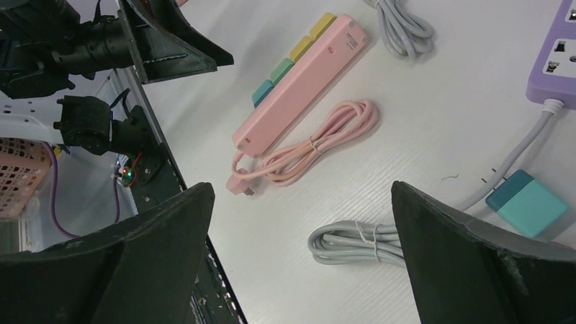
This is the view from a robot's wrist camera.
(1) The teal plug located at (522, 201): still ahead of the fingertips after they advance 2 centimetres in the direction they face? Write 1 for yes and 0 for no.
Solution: 1
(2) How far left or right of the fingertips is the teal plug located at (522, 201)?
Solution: Should be 0.183 metres right.
